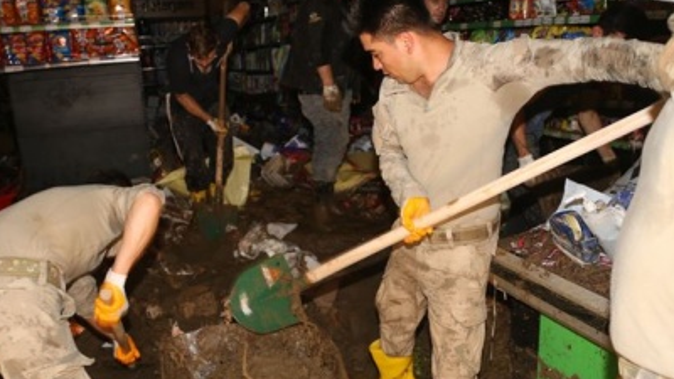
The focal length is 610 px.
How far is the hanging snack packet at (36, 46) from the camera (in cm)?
630.5
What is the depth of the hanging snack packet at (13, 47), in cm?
625.4
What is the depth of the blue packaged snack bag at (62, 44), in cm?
636.7
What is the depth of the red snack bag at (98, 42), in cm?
647.7
